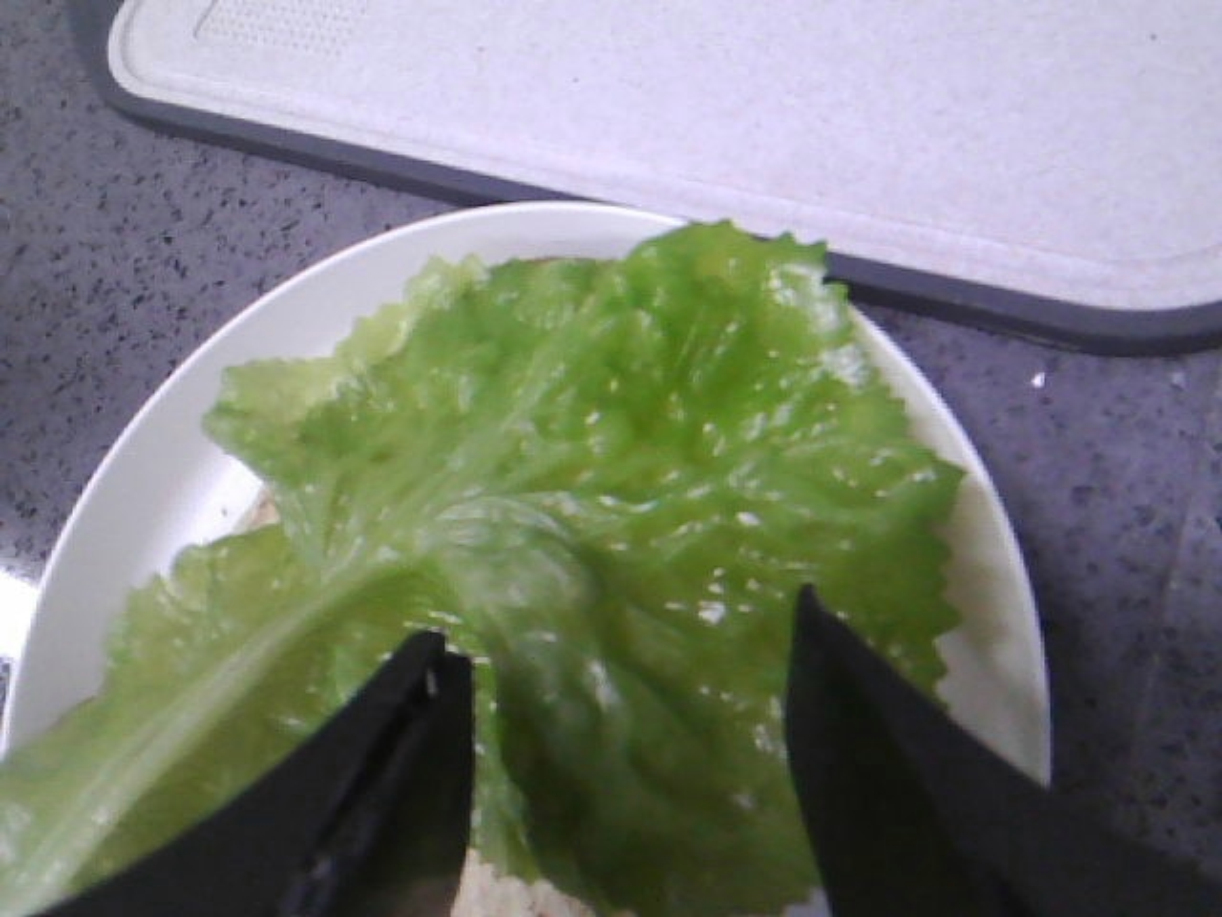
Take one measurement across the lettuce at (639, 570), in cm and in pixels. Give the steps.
Real size: about 13.3 cm
Edge pixels: (170, 570), (946, 570)
Size in pixels = 946 - 170 = 776 px
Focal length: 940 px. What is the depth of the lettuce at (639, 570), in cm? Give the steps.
Distance from the camera = focal length * real size / size in pixels = 940 * 13.3 / 776 = 16.1 cm
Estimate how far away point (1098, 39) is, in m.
0.196
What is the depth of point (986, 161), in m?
0.192
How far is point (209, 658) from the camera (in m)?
0.157
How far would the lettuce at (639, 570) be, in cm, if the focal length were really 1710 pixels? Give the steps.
Distance from the camera = focal length * real size / size in pixels = 1710 * 13.3 / 776 = 29.3 cm
